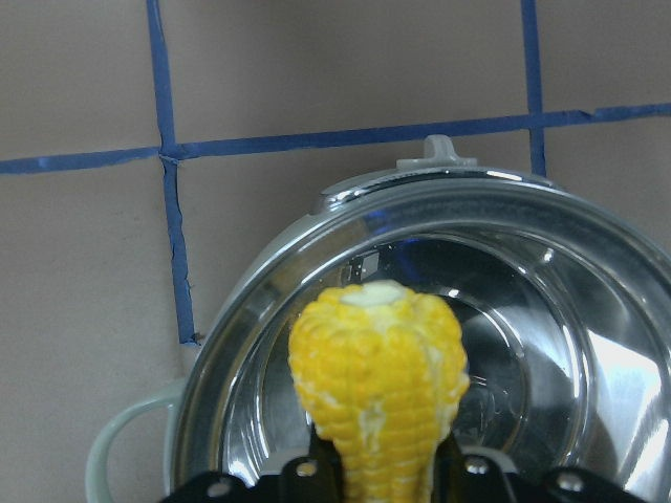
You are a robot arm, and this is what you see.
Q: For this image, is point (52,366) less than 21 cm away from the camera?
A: no
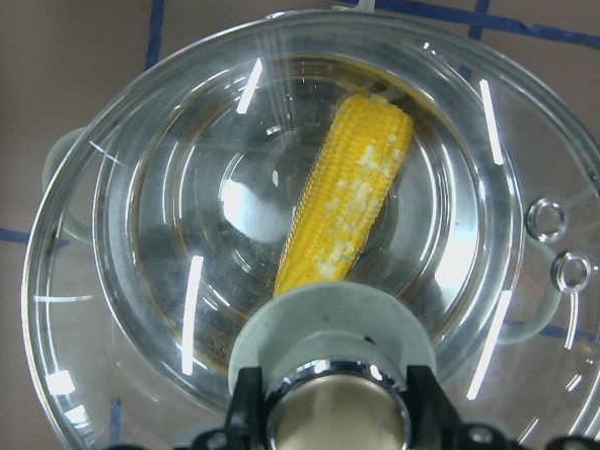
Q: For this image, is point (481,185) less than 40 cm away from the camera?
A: yes
